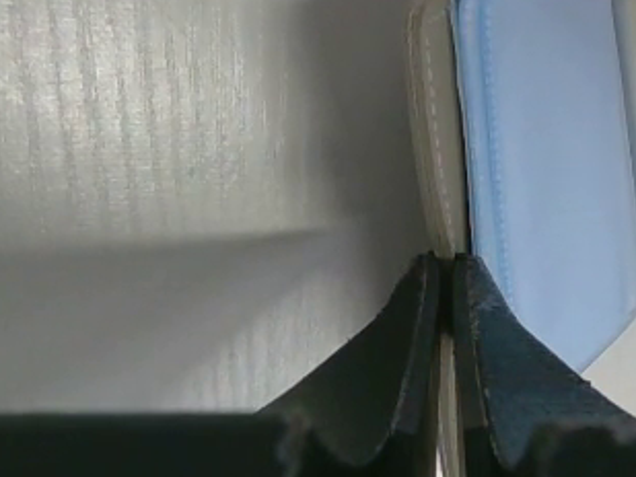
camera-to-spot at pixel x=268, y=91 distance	5.8 in
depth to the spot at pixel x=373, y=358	3.8 in
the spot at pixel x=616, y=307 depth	7.2 in
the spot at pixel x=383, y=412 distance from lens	3.1 in
